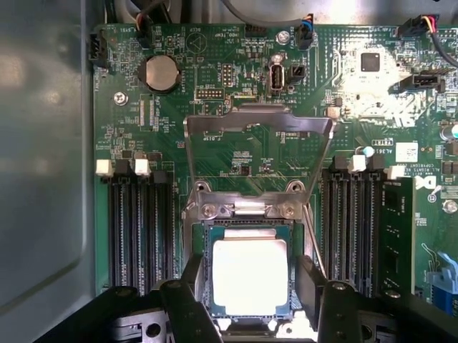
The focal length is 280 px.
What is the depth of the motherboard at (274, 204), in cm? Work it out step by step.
True span ≈ 16.8 cm
Endpoints: (274, 28), (274, 315)
Apparent span = 315 - 28 = 287 px
Distance from the camera = focal length · true span / apparent span = 280 · 16.8 / 287 = 16.4 cm
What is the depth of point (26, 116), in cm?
11.3
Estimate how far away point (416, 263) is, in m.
0.170
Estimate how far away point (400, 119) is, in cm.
16.7
